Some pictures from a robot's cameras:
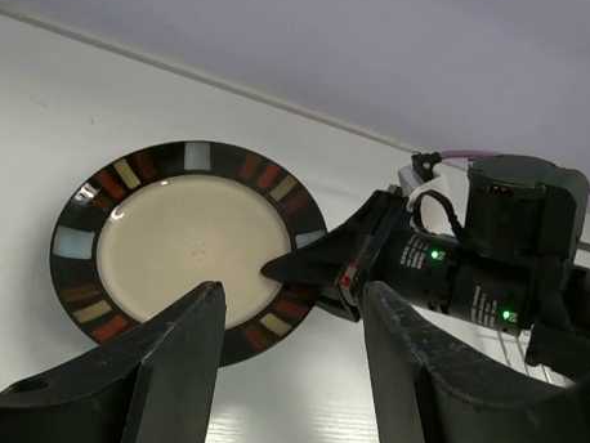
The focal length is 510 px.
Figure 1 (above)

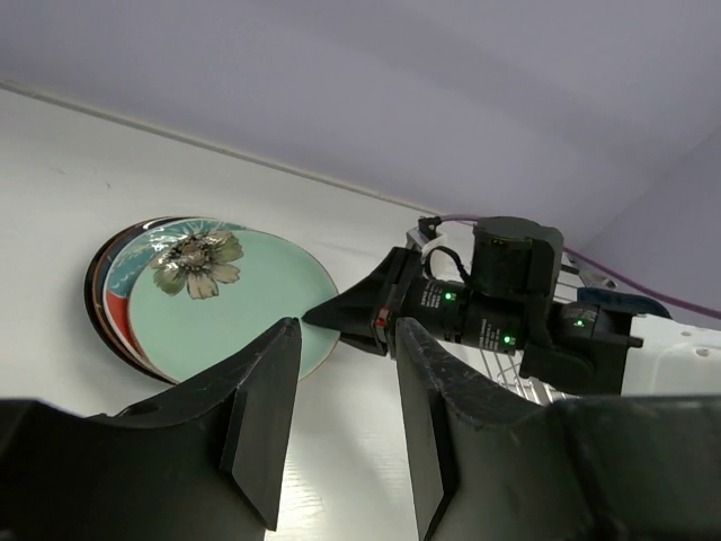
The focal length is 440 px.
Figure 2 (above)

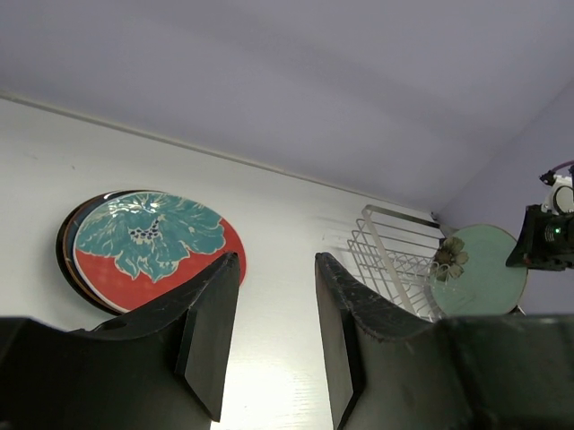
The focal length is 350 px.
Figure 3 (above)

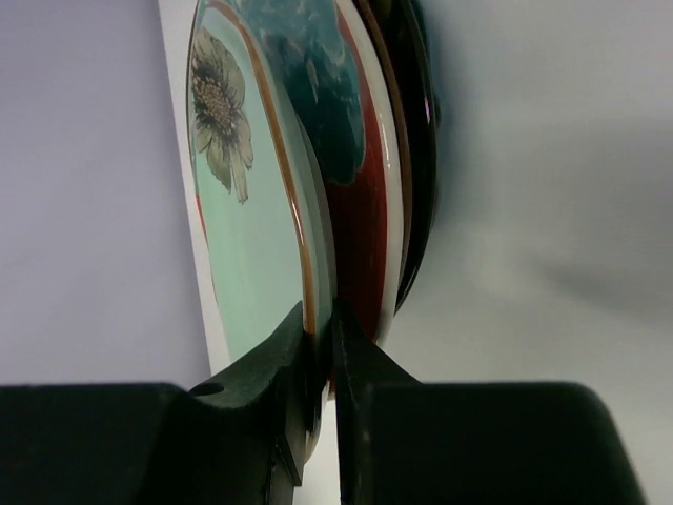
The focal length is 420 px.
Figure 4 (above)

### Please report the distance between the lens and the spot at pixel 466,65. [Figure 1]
72.4 centimetres.

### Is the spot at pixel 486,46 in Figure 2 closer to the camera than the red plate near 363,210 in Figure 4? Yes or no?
No.

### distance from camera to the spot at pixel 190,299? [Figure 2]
43.2 centimetres.

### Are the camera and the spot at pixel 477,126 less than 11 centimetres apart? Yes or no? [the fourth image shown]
No.

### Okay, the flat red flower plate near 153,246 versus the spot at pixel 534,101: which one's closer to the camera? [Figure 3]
The flat red flower plate near 153,246.

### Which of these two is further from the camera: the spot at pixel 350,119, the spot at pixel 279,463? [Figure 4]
The spot at pixel 350,119.

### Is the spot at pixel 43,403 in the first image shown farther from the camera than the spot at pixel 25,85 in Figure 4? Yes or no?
No.

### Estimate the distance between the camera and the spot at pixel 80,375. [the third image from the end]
37.6 centimetres.

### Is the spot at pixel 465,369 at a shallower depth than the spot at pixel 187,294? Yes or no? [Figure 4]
Yes.

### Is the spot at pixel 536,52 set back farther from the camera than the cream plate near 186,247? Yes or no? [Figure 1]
Yes.

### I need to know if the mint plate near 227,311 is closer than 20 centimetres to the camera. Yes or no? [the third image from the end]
No.

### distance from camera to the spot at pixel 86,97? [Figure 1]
58.1 centimetres.

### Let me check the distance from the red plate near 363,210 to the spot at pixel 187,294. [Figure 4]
47.1 centimetres.

